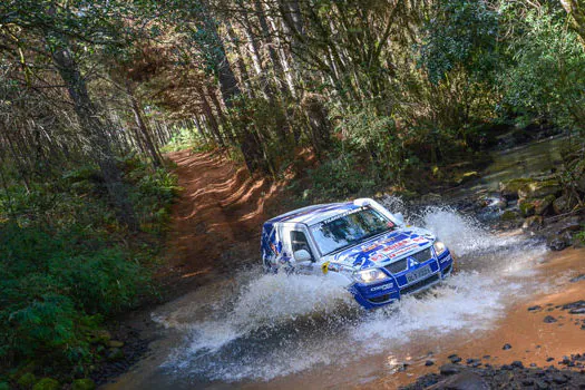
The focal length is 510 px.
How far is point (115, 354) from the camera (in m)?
9.359
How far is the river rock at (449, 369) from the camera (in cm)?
517.6
